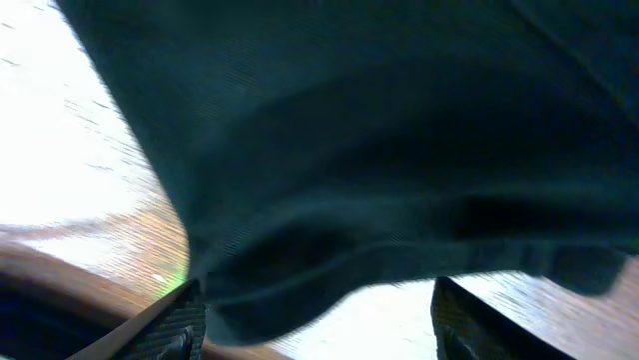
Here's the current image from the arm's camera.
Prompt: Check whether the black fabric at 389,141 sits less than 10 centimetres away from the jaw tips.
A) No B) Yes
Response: B

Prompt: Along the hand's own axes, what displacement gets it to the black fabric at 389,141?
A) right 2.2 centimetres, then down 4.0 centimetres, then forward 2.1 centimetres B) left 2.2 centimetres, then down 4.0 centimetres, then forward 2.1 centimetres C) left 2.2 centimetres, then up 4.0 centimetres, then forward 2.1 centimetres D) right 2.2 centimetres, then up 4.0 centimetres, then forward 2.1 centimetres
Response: D

